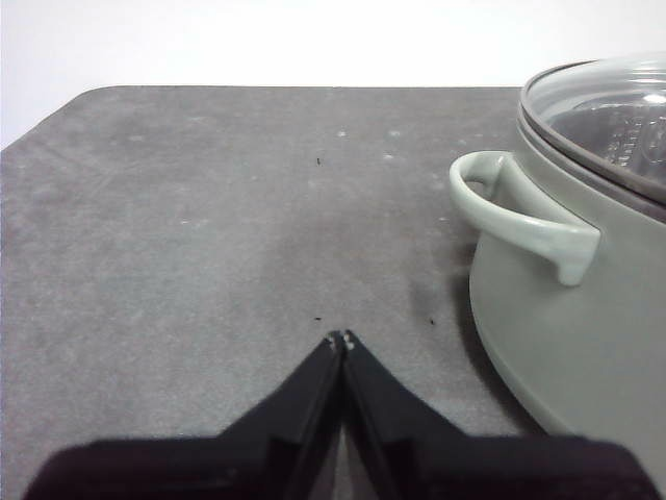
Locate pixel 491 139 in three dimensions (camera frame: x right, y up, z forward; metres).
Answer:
(0.181, 0.134, 0.569)

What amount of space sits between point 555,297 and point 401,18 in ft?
2.011

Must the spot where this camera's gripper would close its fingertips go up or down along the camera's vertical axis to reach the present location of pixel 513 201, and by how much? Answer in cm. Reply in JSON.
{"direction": "up", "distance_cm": 4.8}

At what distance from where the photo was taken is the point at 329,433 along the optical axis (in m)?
0.104

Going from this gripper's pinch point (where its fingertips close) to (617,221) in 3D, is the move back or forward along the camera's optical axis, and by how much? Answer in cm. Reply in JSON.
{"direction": "forward", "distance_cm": 2.8}

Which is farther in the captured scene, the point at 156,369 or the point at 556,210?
the point at 156,369

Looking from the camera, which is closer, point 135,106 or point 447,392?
point 447,392

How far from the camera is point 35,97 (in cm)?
71.9

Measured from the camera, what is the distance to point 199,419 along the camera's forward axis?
244mm

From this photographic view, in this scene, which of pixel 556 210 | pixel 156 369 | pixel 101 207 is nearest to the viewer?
pixel 556 210

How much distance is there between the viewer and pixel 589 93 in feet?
0.922

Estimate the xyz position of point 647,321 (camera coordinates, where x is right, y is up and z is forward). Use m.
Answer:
(0.103, -0.024, 0.159)

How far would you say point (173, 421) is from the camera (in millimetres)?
242

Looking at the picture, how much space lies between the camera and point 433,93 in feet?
2.340

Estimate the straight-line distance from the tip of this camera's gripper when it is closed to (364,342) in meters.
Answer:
0.161

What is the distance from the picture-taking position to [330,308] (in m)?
0.314

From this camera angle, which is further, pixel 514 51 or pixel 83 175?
pixel 514 51

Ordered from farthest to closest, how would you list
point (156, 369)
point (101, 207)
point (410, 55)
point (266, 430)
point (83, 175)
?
point (410, 55), point (83, 175), point (101, 207), point (156, 369), point (266, 430)

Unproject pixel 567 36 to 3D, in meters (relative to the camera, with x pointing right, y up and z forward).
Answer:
(0.344, 0.325, 0.720)

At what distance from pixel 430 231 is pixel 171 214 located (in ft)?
0.733

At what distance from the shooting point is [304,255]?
36.4 cm

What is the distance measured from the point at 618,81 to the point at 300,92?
501mm

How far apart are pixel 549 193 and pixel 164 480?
0.175 metres

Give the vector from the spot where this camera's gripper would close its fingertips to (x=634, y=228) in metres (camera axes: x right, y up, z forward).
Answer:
(0.097, 0.034, 0.024)

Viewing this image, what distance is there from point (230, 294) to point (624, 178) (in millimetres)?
245

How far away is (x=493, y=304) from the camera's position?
23.9cm

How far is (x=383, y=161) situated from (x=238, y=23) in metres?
0.344
